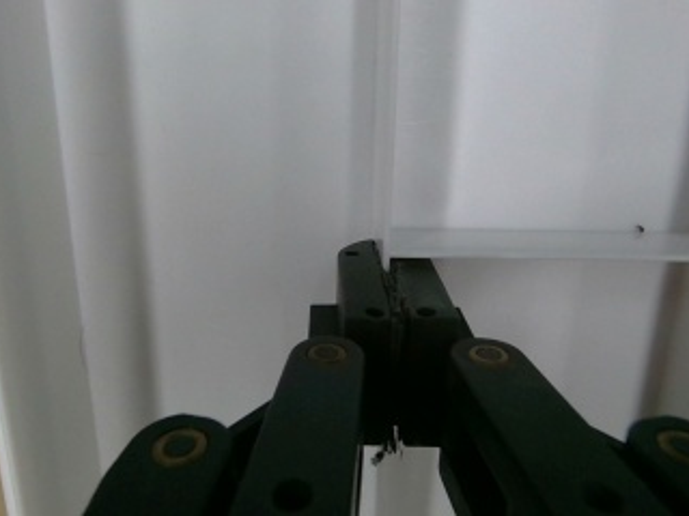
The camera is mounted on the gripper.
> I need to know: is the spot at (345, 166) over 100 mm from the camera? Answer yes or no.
yes
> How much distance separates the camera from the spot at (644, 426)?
Roughly 60 mm.
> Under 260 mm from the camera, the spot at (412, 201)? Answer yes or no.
yes
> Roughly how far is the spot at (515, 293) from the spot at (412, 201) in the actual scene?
56 mm or so.
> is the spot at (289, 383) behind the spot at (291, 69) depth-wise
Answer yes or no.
no
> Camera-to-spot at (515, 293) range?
The spot at (515, 293) sits about 185 mm away.
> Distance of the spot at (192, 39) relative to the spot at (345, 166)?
I get 74 mm.
